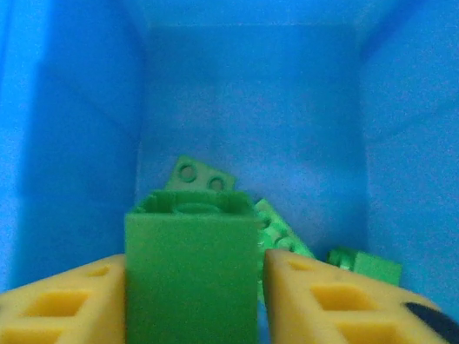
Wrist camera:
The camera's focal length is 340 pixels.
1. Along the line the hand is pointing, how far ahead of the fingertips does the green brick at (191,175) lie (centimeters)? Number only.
8.1
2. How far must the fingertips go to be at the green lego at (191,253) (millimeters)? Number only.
19
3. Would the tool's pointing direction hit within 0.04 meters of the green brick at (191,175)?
yes
